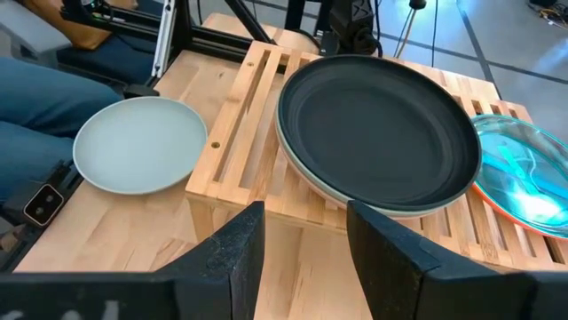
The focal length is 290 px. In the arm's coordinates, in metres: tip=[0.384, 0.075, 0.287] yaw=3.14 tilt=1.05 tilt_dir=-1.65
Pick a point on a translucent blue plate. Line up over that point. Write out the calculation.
Translucent blue plate: pixel (520, 169)
Going straight down, the gripper lands: below the image
Gap right in the image ≈ 0.277 m
Gap up in the image ≈ 0.141 m
Image right, in the arm's axes = (cos(yaw), sin(yaw)) = (cos(3.14), sin(3.14)) = (-1.000, 0.002)
Image up, in the arm's axes = (-sin(yaw), cos(yaw)) = (-0.002, -1.000)
Move = gap right · image right + gap up · image up = 0.277 · (-1.000, 0.002) + 0.141 · (-0.002, -1.000) = (-0.277, -0.140) m
New position = tip + move = (0.384, 0.075) + (-0.277, -0.140) = (0.107, -0.065) m
Length of the move = √((-0.277)² + (-0.140)²) = 0.310 m
Lined up already (within 0.02 m)? 0.310 ≥ 0.02, so no
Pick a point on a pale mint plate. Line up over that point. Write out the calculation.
Pale mint plate: pixel (140, 145)
Going straight down, the gripper lands: below the image
Gap right in the image ≈ -0.203 m
Gap up in the image ≈ 0.261 m
Image right, in the arm's axes = (cos(yaw), sin(yaw)) = (cos(3.14), sin(3.14)) = (-1.000, 0.002)
Image up, in the arm's axes = (-sin(yaw), cos(yaw)) = (-0.002, -1.000)
Move = gap right · image right + gap up · image up = -0.203 · (-1.000, 0.002) + 0.261 · (-0.002, -1.000) = (0.202, -0.261) m
New position = tip + move = (0.384, 0.075) + (0.202, -0.261) = (0.586, -0.186) m
Length of the move = √(0.202² + (-0.261)²) = 0.330 m
Lined up already (within 0.02 m)? 0.330 ≥ 0.02, so no
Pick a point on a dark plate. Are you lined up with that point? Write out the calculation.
Dark plate: pixel (377, 133)
Going straight down, the gripper lands: below the image
Gap right in the image ≈ 0.102 m
Gap up in the image ≈ 0.151 m
Image right, in the arm's axes = (cos(yaw), sin(yaw)) = (cos(3.14), sin(3.14)) = (-1.000, 0.002)
Image up, in the arm's axes = (-sin(yaw), cos(yaw)) = (-0.002, -1.000)
Move = gap right · image right + gap up · image up = 0.102 · (-1.000, 0.002) + 0.151 · (-0.002, -1.000) = (-0.102, -0.151) m
New position = tip + move = (0.384, 0.075) + (-0.102, -0.151) = (0.282, -0.076) m
Length of the move = √((-0.102)² + (-0.151)²) = 0.182 m
Lined up (within 0.02 m)? 0.182 ≥ 0.02, so no
